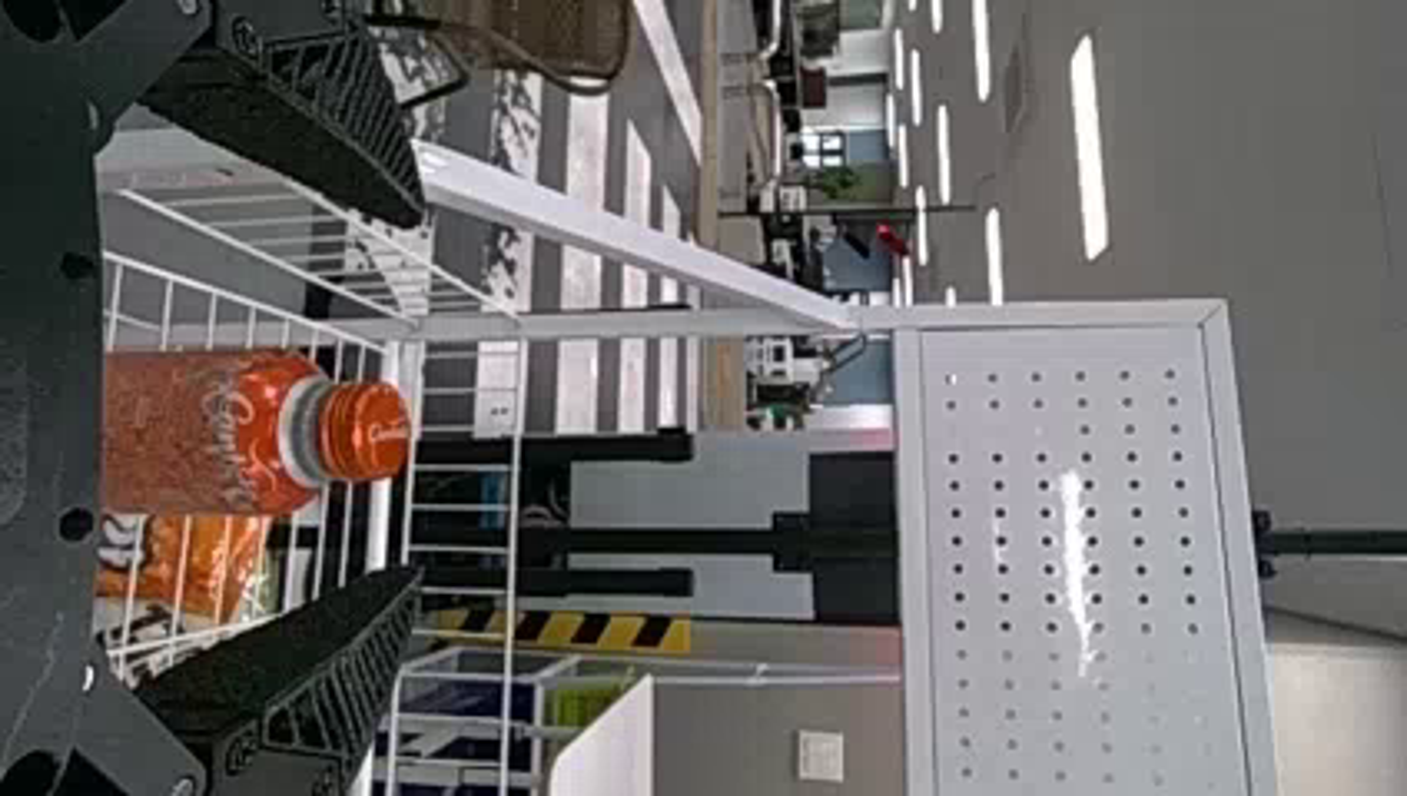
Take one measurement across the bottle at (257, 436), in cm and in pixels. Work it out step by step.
Actual span ≈ 5.8 cm
Endpoints: (257, 353), (257, 512)
Apparent span = 512 - 353 = 159 px
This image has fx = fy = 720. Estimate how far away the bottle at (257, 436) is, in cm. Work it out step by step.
Depth = focal length · actual span / apparent span = 720 · 5.8 / 159 = 26.3 cm
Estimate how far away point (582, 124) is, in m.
3.616
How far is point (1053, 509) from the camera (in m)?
0.411
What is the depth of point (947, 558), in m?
0.416
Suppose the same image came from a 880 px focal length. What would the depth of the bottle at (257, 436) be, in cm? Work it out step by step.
Depth = focal length · actual span / apparent span = 880 · 5.8 / 159 = 32.1 cm
